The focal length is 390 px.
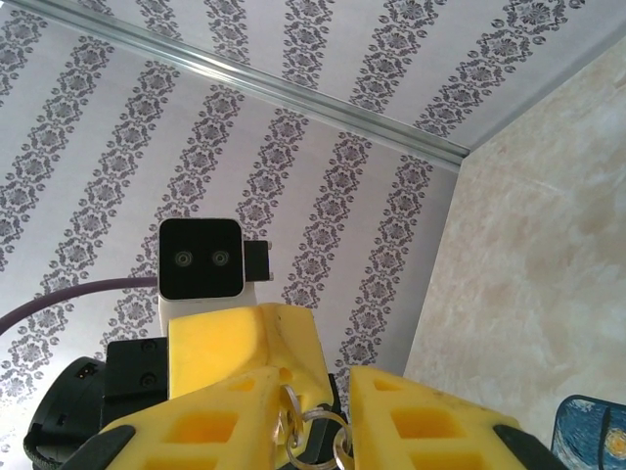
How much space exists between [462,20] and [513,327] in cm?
38.1

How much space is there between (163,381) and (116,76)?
759mm

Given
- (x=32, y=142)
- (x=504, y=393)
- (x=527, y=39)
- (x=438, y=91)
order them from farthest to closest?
(x=32, y=142) > (x=438, y=91) > (x=527, y=39) > (x=504, y=393)

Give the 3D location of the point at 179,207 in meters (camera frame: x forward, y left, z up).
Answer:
(0.715, 0.249, 0.060)

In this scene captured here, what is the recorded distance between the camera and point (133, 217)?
0.70 meters

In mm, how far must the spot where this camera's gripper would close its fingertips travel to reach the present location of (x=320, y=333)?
627

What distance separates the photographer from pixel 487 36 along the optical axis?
495 millimetres

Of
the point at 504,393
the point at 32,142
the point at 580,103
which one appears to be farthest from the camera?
the point at 32,142

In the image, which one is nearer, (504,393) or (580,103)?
(504,393)

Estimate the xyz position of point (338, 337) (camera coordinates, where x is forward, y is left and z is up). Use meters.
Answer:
(0.705, -0.047, -0.180)

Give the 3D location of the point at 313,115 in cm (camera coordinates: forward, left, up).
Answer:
(76.7, -0.1, 24.7)

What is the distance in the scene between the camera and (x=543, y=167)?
1.465ft

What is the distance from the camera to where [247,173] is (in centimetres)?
73.9

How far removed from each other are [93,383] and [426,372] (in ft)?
1.52

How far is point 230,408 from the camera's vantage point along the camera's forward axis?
0.07 m

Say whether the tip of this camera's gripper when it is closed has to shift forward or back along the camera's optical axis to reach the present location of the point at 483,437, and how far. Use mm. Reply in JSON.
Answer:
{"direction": "back", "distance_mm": 33}

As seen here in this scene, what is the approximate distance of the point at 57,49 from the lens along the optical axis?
0.74 meters

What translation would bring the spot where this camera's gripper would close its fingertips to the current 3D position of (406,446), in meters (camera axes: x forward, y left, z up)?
(-0.035, -0.014, 0.004)

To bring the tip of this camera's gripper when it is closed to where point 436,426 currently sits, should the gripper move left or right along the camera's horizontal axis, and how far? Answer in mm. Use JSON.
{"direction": "right", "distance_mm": 22}

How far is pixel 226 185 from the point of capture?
731 millimetres

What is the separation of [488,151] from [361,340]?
0.39 meters

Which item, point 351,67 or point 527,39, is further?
point 351,67

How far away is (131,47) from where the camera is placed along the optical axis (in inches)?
29.59

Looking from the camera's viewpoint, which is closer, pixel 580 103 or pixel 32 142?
pixel 580 103

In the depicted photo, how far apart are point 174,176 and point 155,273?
0.18 meters

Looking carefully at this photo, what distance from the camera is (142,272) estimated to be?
689mm

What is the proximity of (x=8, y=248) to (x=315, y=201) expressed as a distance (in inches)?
21.87
